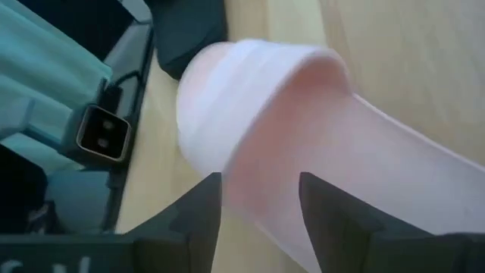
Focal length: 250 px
<question>I need the distance from the fingertips to the pink slide near (297,117).
Options: 0.033 m | 0.063 m | 0.225 m | 0.119 m</question>
<answer>0.063 m</answer>
